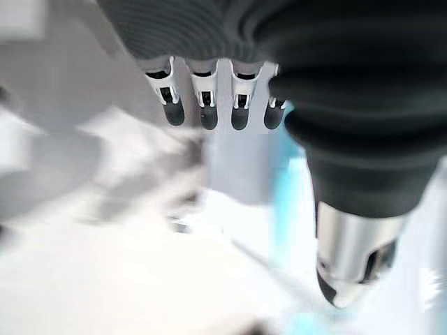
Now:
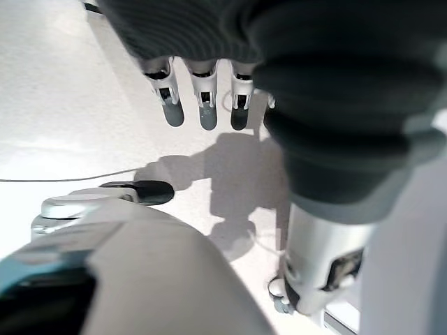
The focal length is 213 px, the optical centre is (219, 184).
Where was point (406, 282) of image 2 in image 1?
[278, 179]
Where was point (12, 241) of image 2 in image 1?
out of view
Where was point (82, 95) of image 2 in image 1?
out of view
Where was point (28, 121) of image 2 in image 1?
out of view
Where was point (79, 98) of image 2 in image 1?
out of view
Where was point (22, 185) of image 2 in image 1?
out of view
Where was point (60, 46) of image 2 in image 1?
out of view
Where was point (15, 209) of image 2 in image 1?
out of view
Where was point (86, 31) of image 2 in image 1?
out of view
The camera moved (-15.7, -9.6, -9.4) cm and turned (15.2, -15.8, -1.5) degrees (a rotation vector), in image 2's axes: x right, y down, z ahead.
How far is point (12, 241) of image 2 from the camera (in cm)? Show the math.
In image 1: out of view, so can't triangulate
Estimated depth ≈ 51.2 cm
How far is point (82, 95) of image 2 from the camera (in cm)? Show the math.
In image 1: out of view, so can't triangulate
Estimated depth ≈ 56.9 cm
